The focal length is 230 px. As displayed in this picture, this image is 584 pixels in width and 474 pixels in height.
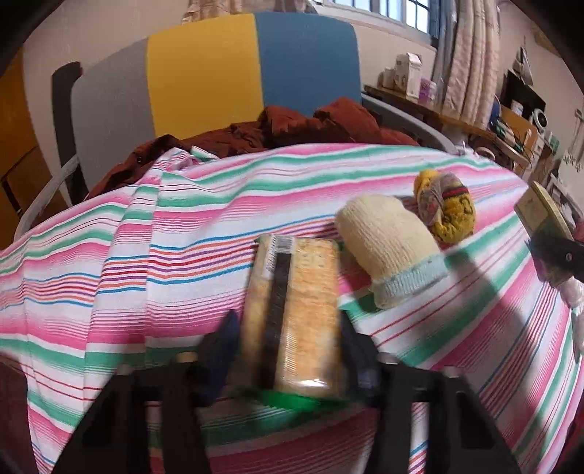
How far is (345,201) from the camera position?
19.4 cm

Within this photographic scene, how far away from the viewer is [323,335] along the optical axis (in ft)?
0.332

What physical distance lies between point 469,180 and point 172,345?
402 mm

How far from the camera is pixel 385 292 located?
115mm

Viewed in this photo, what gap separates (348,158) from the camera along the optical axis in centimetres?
24.8

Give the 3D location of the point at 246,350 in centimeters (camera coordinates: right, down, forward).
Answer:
(-1.9, 4.5, 9.9)

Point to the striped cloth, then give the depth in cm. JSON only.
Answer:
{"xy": [146, 255], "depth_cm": 14.8}

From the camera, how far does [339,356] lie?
0.311ft

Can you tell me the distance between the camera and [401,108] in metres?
0.682

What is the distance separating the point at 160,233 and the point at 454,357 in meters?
0.226

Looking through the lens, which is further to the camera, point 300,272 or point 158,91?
point 158,91

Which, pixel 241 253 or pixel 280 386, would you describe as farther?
pixel 241 253

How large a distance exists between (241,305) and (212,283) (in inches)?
0.99

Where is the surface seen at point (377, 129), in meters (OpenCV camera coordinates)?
(0.140, -0.193, 0.287)

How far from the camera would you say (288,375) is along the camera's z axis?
0.090 m

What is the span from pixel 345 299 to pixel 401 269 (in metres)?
0.040

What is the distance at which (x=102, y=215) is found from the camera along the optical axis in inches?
7.61

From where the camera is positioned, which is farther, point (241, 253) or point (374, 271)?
point (241, 253)
